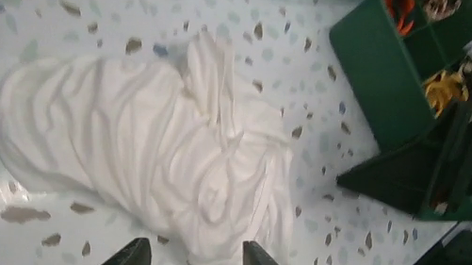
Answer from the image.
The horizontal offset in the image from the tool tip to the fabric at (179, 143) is 19 millimeters to the left.
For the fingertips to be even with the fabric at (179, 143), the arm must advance 135 millimeters.
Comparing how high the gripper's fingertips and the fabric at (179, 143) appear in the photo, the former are lower.
